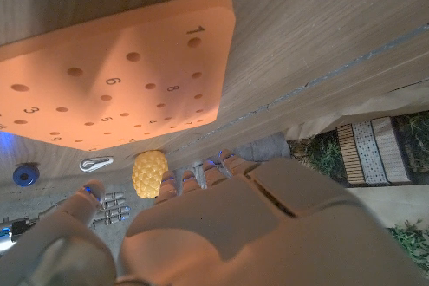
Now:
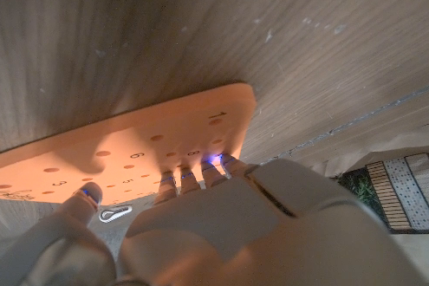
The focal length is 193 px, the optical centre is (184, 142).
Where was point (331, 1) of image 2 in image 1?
out of view
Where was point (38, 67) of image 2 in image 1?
out of view
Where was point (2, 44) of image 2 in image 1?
out of view
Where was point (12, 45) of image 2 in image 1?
out of view
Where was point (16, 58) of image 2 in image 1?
out of view
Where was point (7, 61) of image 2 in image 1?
out of view
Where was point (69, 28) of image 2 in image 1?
out of view
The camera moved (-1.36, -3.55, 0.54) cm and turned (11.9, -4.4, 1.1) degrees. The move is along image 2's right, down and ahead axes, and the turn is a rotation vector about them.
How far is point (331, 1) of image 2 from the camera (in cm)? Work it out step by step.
Same point in image 1: out of view, so can't triangulate
Depth ≈ 6.9 cm
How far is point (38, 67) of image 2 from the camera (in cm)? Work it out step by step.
Same point in image 1: out of view, so can't triangulate
Depth ≈ 6.9 cm
